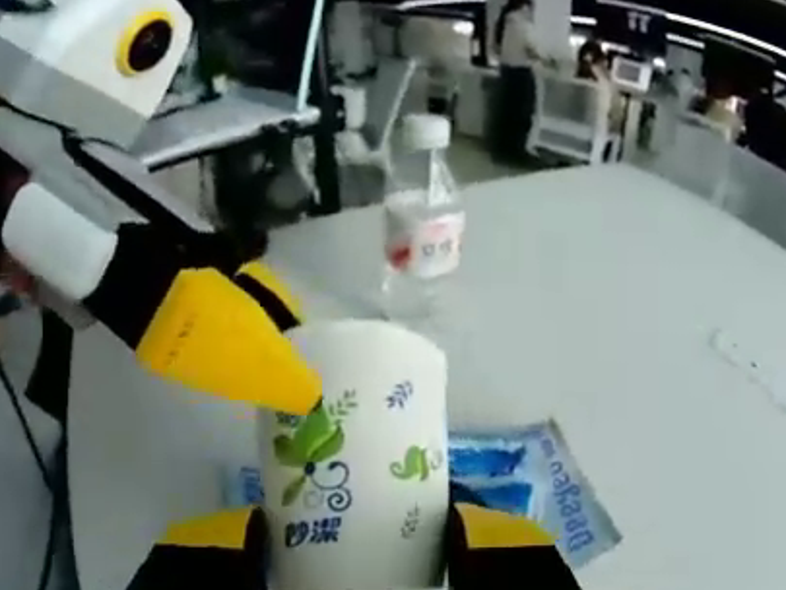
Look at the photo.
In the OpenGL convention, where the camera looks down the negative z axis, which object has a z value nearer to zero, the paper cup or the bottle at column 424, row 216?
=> the paper cup
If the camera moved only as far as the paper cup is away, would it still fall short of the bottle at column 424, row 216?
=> yes
